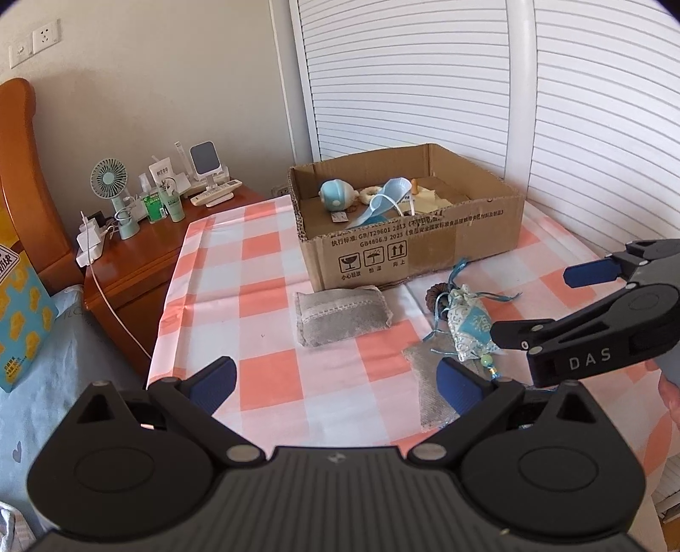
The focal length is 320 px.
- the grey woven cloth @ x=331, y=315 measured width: 4.8 cm
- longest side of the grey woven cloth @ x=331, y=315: 8.8 cm
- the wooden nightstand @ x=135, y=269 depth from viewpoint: 54.7 cm
